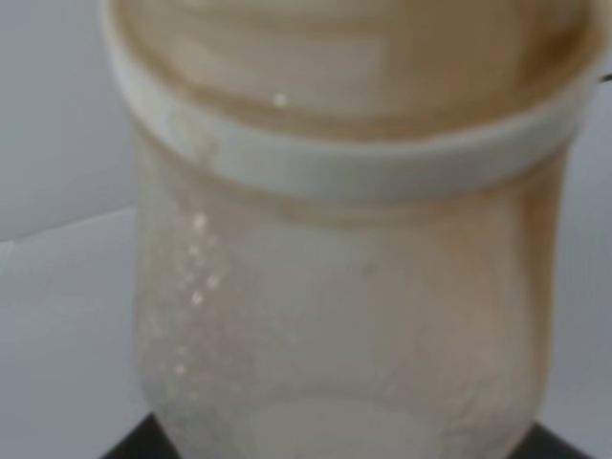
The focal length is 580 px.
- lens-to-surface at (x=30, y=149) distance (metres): 0.32
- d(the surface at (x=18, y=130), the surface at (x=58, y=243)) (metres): 0.06
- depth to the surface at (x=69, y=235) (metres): 0.33
